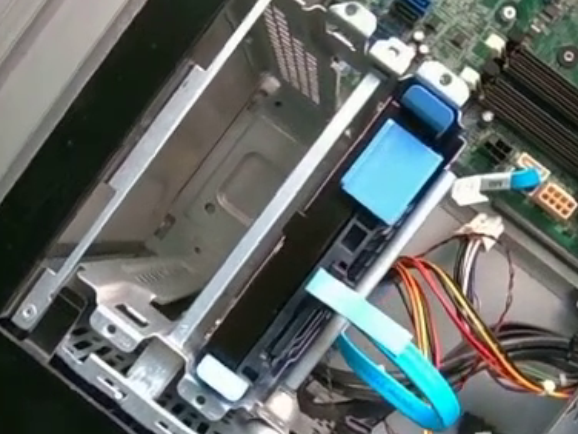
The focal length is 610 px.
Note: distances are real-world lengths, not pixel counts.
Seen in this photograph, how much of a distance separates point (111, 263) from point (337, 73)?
113 millimetres

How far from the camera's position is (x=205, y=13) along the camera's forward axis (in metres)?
0.18

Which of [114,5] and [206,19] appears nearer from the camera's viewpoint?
[206,19]

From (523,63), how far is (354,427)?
0.662 ft

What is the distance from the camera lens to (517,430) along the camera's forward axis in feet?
1.07

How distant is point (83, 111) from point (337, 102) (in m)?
0.14

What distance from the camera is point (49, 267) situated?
0.599 ft

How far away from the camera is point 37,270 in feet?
0.59

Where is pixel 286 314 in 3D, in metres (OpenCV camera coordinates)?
(-0.001, 0.031, 0.192)

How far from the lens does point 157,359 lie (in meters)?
0.20

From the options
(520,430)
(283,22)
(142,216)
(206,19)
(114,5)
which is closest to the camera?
(206,19)

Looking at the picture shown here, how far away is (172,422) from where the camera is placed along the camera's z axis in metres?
0.18

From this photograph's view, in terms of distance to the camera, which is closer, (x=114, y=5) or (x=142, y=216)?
(x=142, y=216)

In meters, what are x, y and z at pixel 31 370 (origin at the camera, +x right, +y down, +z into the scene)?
(-0.075, 0.045, 0.176)

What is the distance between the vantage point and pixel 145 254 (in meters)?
0.34

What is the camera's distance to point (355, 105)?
0.19m

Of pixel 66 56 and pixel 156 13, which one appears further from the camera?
pixel 66 56

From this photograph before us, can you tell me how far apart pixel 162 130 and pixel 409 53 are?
0.08 m

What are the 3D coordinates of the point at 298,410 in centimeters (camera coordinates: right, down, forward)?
(0.5, 9.1, 28.1)

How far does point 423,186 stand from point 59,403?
5.07 inches

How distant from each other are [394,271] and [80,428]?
0.19 m

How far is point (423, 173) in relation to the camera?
18.6 cm

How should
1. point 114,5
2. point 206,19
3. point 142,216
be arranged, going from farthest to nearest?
point 114,5
point 142,216
point 206,19
